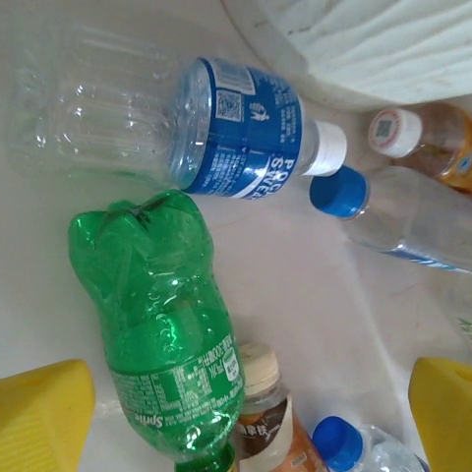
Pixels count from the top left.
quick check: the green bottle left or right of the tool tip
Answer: Left.
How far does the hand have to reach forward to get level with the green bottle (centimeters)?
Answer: 5.8 centimetres.
